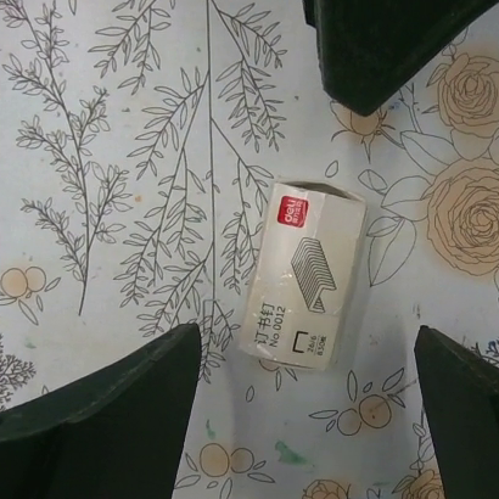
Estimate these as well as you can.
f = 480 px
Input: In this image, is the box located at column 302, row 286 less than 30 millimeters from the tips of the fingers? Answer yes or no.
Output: yes
